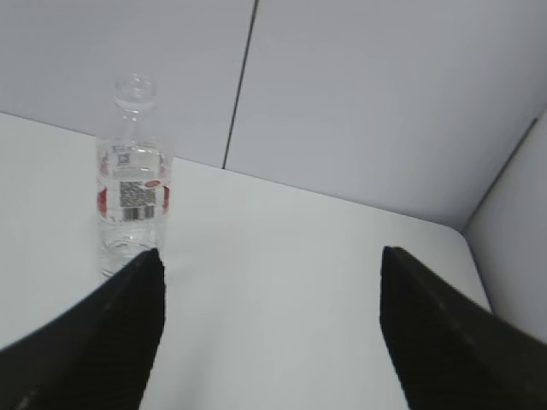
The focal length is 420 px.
1. Teleop check — nudging the hand 20 inches forward, would it still be short of the bottle located at (132, 183)?
no
2. Lateral shift needed to align the end effector with the bottle located at (132, 183)?
4.3 inches to the left, roughly.
